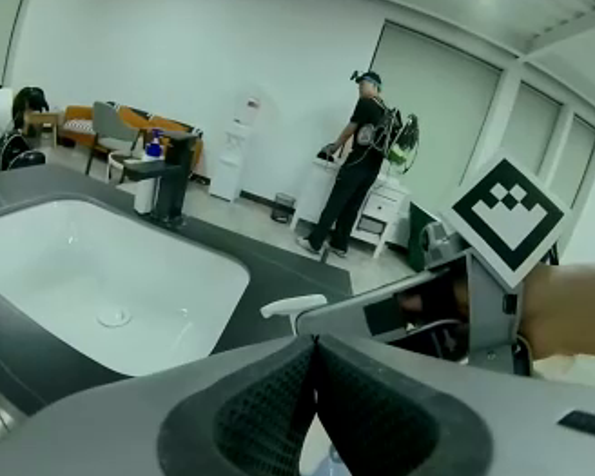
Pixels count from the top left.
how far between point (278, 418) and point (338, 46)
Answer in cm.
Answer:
349.6 cm
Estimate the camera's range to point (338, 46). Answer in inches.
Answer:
106.1 in
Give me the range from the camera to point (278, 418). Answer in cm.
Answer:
8.3 cm
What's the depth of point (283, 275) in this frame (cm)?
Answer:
51.3 cm
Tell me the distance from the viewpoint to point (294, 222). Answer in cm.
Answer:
309.1 cm
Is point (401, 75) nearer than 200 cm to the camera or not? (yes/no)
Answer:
no
